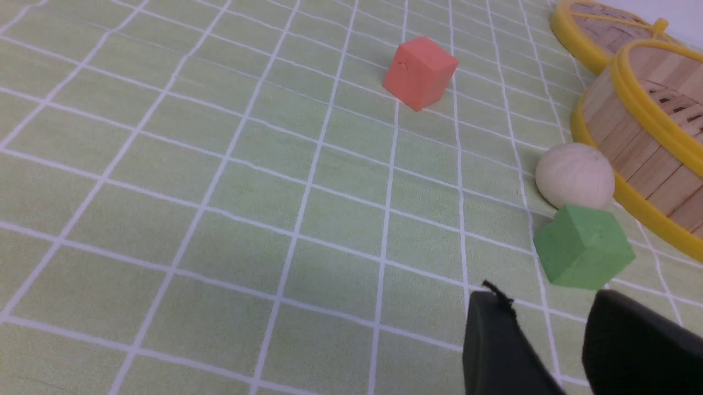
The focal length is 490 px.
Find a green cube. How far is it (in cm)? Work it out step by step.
Position in the image: (582, 253)
Endpoints: (545, 272), (619, 222)
Size in pixels = √((619 - 545)² + (272 - 222)²) = 89 px
Real size ≈ 5.1 cm
Distance = focal length × real size / size in pixels = 490 × 5.1 / 89 = 28.1 cm
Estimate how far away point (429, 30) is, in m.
0.47
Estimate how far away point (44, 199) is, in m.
0.22
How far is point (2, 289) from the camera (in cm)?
19.2
